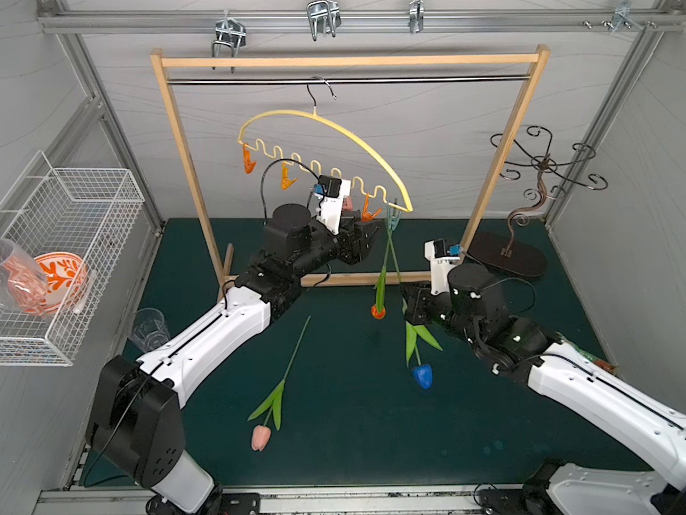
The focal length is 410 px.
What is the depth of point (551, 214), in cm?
124.8
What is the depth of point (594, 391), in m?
0.49
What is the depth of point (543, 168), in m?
0.91
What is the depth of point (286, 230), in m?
0.59
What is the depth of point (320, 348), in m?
0.97
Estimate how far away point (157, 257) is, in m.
1.17
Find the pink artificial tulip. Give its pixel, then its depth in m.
(261, 437), 0.819 m
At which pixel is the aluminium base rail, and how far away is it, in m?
(284, 514), 0.767 m
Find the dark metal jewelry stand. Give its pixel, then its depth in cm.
(507, 251), 113.8 cm
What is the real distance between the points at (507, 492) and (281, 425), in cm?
44.7
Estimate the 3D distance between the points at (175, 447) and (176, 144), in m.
0.51
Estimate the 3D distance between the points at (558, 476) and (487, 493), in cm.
16.3
